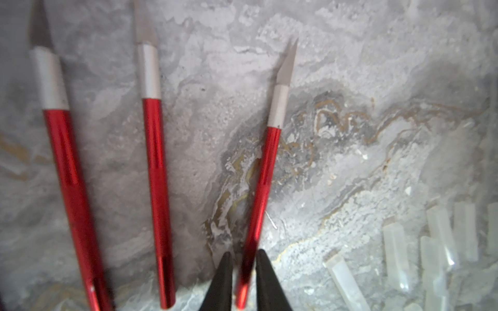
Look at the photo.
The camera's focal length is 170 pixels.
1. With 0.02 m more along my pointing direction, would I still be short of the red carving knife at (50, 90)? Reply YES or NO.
NO
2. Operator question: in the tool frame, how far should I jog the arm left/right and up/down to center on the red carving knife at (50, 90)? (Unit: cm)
7.4 to the left, 8.0 up
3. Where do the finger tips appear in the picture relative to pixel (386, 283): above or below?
above
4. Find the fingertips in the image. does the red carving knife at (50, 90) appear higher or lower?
higher
